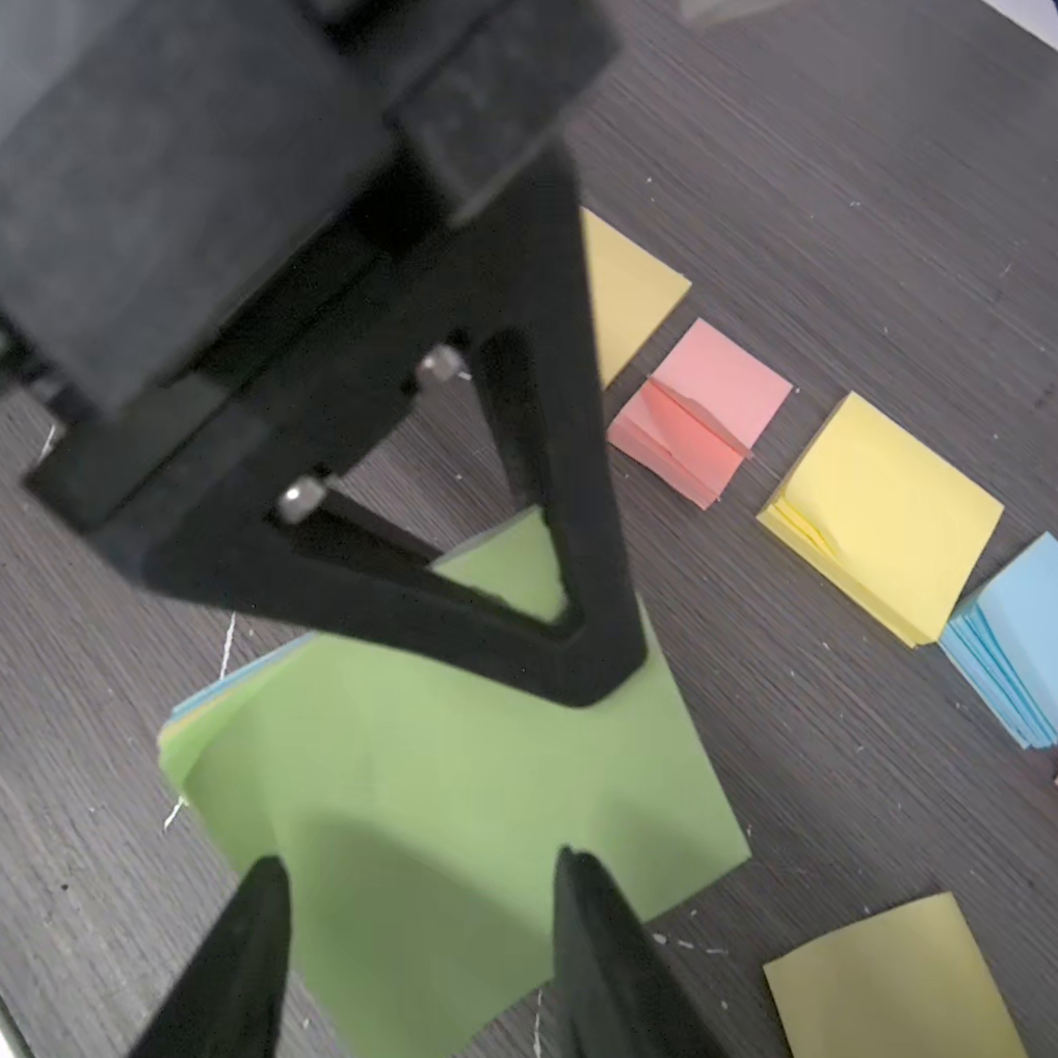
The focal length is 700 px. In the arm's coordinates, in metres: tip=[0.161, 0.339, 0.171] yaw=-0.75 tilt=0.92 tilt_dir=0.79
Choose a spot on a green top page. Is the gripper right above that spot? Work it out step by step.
Green top page: pixel (447, 795)
Going straight down, the gripper lands at: (434, 880)
Gap right in the picture ≈ 0.003 m
Gap up in the picture ≈ 0.012 m
Picture right, in the arm's axes = (cos(yaw), sin(yaw)) = (cos(-0.75), sin(-0.75)) = (0.732, -0.682)
Picture up, in the arm's axes = (-sin(yaw), cos(yaw)) = (0.682, 0.732)
Move = gap right * picture right + gap up * picture up = 0.003 * (0.732, -0.682) + 0.012 * (0.682, 0.732) = (0.010, 0.007) m
Target = tip + move = (0.161, 0.339) + (0.010, 0.007) = (0.171, 0.346) m
Distance to move = sqrt(0.010^2 + 0.007^2) = 0.012 m
Lined up (within 0.02 m)? 0.012 < 0.02, so yes
